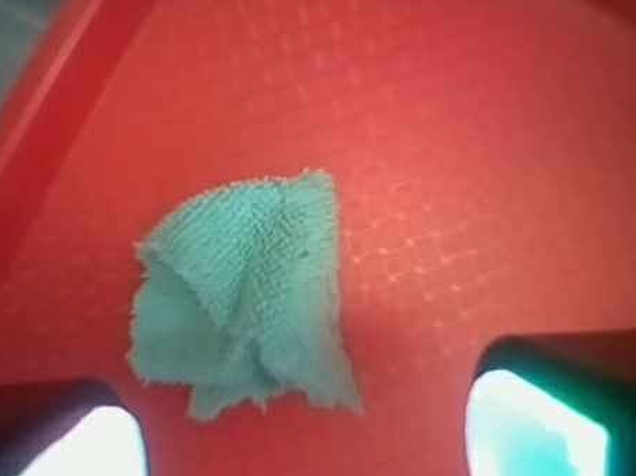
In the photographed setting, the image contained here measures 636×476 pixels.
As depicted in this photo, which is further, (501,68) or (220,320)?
(501,68)

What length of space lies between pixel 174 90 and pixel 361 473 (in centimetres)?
12.2

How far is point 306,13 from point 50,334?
121 millimetres

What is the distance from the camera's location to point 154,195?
133mm

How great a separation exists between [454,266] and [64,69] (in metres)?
0.12

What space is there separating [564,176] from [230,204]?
0.10m

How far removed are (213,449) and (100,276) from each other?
58mm

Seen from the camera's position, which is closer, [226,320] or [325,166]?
[226,320]

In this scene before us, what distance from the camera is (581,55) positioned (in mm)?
140

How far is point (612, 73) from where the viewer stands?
0.458 feet

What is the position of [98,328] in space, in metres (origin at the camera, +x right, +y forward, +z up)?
(-0.062, 0.129, -0.026)

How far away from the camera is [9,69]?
14.1 centimetres

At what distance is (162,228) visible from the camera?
11.1cm

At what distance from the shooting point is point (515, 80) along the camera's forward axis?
139 millimetres

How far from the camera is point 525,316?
131mm

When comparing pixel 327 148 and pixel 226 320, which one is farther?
pixel 327 148

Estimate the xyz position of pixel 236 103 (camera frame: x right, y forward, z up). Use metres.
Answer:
(-0.024, 0.137, 0.040)

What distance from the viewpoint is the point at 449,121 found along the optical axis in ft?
0.45

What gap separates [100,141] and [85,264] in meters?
0.04

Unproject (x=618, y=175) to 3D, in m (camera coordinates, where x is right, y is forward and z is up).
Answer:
(0.090, 0.136, 0.019)

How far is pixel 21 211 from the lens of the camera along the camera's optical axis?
0.13 meters
